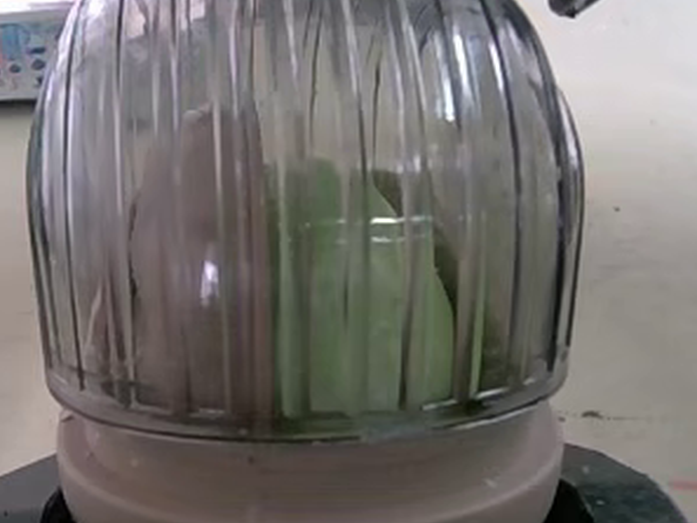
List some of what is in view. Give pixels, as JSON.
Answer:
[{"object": "soap case", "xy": [306, 207]}]

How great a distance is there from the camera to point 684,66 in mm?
426

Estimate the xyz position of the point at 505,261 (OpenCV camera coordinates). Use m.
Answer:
(0.011, 0.000, 0.068)

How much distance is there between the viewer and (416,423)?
6.5 cm

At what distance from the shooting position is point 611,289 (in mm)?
263

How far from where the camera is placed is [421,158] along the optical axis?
0.217ft

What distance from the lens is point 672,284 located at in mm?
265

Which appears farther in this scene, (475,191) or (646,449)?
(646,449)

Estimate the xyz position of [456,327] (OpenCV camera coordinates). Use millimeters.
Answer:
(7, 5, 66)

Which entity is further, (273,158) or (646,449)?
(646,449)

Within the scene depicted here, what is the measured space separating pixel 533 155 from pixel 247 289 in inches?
0.94

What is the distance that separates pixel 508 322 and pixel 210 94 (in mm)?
27

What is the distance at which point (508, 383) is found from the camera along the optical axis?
0.07m

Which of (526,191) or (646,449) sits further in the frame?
(646,449)

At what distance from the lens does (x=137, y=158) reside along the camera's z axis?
0.07 m

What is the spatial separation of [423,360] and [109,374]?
0.02 metres

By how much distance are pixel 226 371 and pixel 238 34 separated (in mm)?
25

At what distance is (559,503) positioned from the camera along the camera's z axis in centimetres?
7.6
